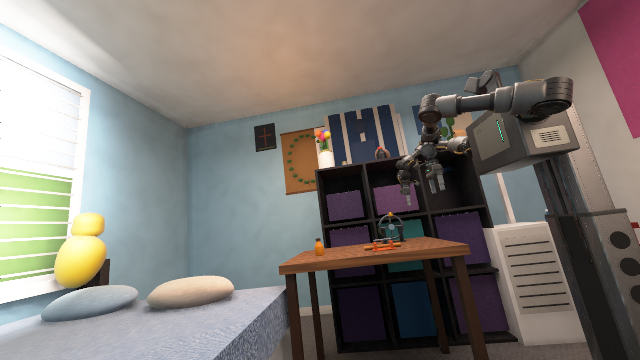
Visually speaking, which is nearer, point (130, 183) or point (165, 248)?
point (130, 183)

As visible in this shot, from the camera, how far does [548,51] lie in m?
2.416

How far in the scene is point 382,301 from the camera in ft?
7.059

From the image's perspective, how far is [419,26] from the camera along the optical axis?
6.836ft

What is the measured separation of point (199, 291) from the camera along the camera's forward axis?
117.5 centimetres

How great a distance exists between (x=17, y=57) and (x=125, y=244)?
5.372 ft

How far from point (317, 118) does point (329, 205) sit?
58.78 inches

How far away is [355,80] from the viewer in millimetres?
2750

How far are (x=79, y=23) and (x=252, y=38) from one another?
47.91 inches

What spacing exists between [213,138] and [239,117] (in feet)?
1.587

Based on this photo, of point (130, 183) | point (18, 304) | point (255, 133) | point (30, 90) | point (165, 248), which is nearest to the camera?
point (18, 304)

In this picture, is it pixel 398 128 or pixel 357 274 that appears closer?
pixel 357 274

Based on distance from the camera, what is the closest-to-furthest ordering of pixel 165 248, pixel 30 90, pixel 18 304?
pixel 18 304, pixel 30 90, pixel 165 248

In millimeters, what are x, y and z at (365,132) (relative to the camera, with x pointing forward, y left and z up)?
(2848, -570, 595)

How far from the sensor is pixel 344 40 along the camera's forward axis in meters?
2.131

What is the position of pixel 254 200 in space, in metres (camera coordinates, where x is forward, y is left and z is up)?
(3.009, 0.866, -0.271)

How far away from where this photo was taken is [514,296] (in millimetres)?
1637

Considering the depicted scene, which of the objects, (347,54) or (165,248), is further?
(165,248)

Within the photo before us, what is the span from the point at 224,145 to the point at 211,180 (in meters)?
0.523

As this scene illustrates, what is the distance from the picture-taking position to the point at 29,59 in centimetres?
169.5

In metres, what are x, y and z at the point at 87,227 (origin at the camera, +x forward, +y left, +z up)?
(1.680, 1.717, -0.351)

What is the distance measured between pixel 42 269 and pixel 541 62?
4.885m

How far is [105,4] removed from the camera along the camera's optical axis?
1561mm
